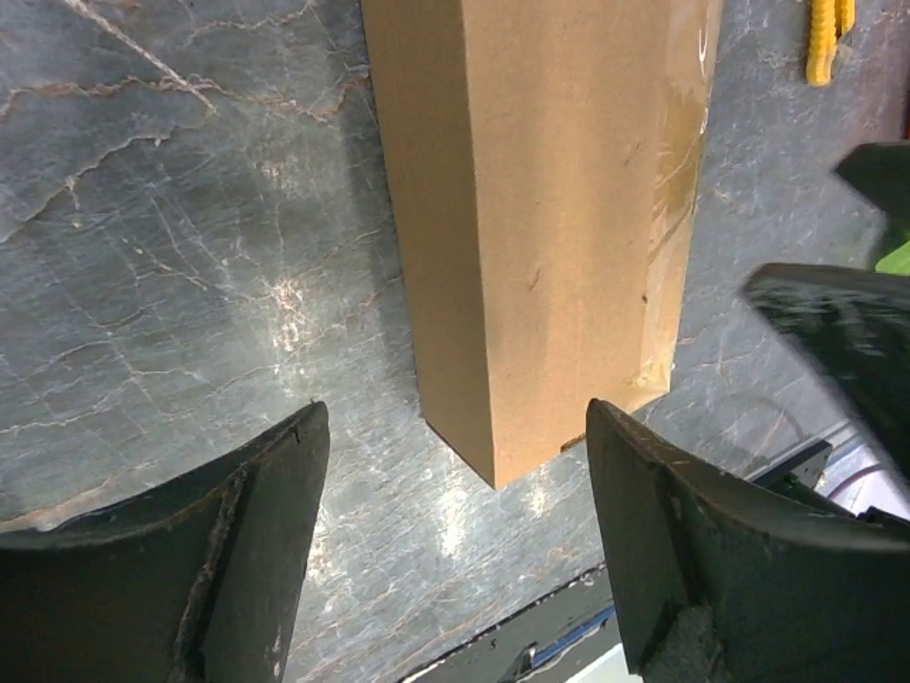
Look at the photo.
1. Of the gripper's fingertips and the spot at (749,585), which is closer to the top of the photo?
the gripper's fingertips
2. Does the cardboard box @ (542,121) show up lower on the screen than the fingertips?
no
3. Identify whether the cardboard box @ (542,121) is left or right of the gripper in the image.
right
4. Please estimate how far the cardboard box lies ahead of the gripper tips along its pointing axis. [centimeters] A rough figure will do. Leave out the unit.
5
